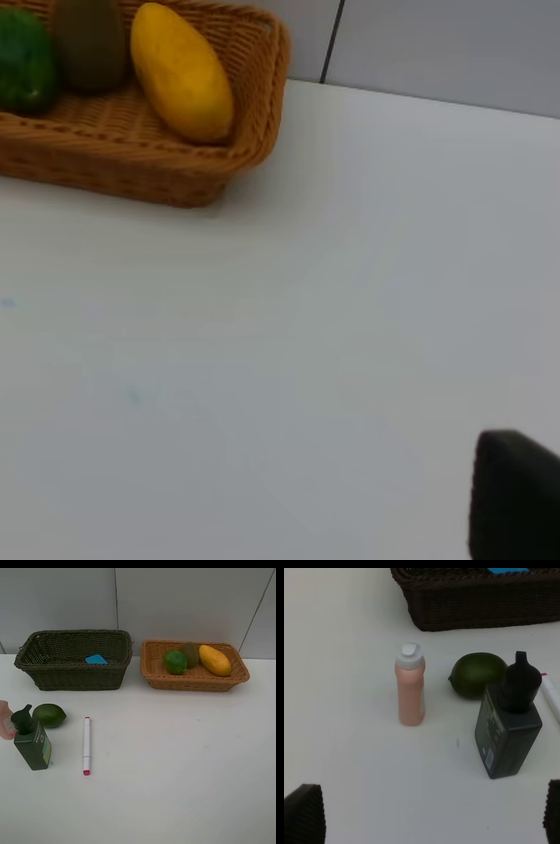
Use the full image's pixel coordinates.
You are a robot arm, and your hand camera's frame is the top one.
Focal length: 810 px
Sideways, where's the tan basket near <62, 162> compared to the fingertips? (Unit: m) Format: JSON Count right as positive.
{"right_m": -0.061}
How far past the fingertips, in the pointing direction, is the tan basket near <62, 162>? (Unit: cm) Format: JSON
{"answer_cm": 42.9}
